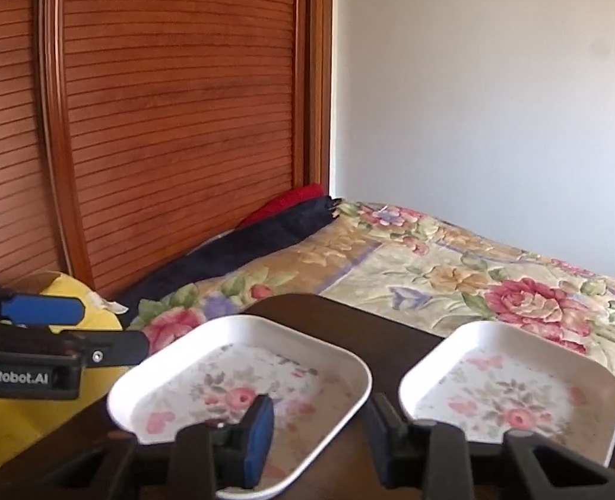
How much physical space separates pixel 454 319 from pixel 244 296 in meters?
0.42

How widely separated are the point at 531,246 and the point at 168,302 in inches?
65.76

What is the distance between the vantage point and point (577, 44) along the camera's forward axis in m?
1.43

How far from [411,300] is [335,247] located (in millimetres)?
239

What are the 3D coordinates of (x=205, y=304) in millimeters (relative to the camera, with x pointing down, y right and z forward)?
(93, -180, 756)

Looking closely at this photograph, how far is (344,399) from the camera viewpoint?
0.893 feet

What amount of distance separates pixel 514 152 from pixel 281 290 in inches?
55.75

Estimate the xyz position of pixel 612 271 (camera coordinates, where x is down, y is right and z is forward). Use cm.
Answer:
(5.7, 136.3, 162.0)

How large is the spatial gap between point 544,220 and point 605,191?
1.055ft

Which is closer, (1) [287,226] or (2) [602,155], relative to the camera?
(1) [287,226]

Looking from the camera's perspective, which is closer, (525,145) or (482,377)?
(482,377)

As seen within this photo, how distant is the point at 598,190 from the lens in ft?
5.17

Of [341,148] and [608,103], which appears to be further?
[341,148]

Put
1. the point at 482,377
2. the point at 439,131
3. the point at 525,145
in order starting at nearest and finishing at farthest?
the point at 482,377 < the point at 525,145 < the point at 439,131

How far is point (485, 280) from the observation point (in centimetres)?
101.8

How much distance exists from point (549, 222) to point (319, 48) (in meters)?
1.27

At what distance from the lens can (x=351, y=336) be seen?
1.124 ft

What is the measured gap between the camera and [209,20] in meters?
0.85

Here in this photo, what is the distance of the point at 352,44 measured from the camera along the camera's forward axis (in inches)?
78.65

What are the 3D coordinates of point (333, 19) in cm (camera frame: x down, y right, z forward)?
(-118.0, 12.1, 200.6)

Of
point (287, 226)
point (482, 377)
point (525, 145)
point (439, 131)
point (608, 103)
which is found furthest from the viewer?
point (439, 131)

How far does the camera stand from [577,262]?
1709mm

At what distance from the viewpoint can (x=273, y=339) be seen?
1.057 ft
